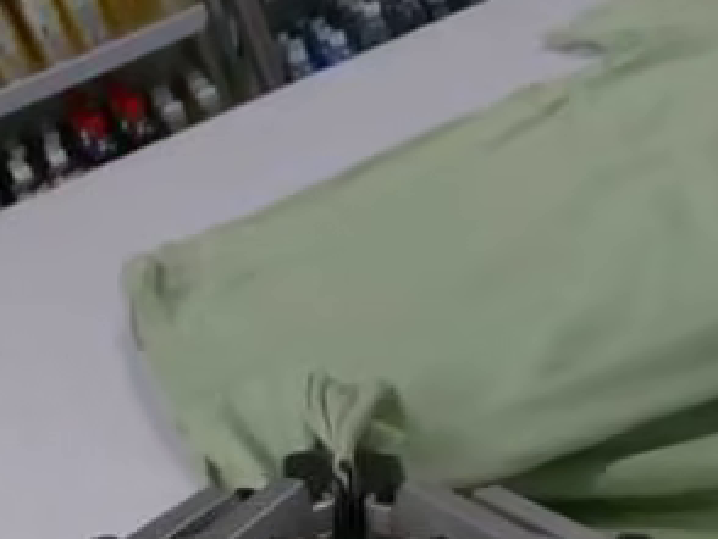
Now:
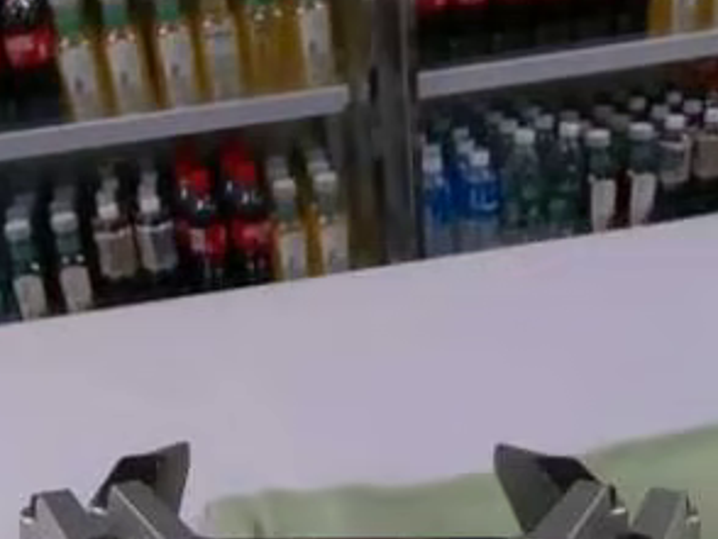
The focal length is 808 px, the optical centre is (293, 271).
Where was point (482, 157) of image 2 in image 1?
[339, 38]
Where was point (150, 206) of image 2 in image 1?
[58, 159]
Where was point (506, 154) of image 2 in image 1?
[361, 30]
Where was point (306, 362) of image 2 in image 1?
[180, 179]
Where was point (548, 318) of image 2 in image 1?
[346, 104]
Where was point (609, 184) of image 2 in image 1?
hidden
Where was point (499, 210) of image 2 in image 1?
hidden
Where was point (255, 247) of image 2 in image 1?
hidden
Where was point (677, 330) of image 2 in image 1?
[433, 84]
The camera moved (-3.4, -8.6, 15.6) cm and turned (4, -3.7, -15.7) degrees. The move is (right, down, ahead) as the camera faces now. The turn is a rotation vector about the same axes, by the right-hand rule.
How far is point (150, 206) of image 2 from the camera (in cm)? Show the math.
Match in image 1: (58, 159)
Lens distortion: small
Corrected for the turn = (58, 159) rotated by (-4, 3.7, 15.7) degrees = (145, 166)
Parallax in y = 166 - 206 = -40 px
Pixels from centre = 166 - 271 = -105 px
Depth = (focal length * move down - pixels from centre * move ahead) / parallax = (808 * (-8.6) - (-105) * 15.6) / (-40) = (-6948.8 - (-1638)) / (-40) = -5310.8 / (-40) = 132.8 cm
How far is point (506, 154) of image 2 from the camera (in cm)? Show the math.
Match in image 1: (361, 30)
Lens distortion: small
Corrected for the turn = (361, 30) rotated by (-4, 3.7, 15.7) degrees = (466, 122)
Parallax in x = 466 - 506 = -40 px
Pixels from centre = 466 - 293 = 173 px
Depth = (focal length * move right - pixels from centre * move ahead) / parallax = (808 * (-3.4) - 173 * 15.6) / (-40) = (-2747.2 - 2698.8) / (-40) = -5446 / (-40) = 136.2 cm
